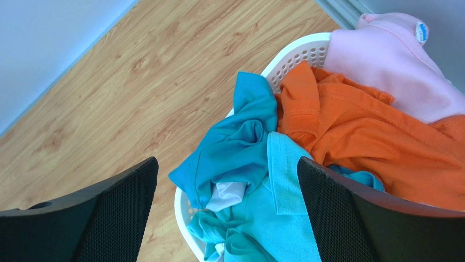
How far forward along the tool axis does the teal-blue t-shirt at pixel (234, 145) sit relative to the gripper's fingertips? Answer: 10.2 cm
How far laterally do the gripper fingers have to travel to be aligned with the basket at pixel (303, 51)? Answer: 10.4 cm right
The gripper needs to line up with the teal-blue t-shirt at pixel (234, 145); what side-to-side move does that take? Answer: 0.7 cm right
How much more must the gripper move forward for its fingers to be level with the basket at pixel (303, 51)? Answer: 21.1 cm
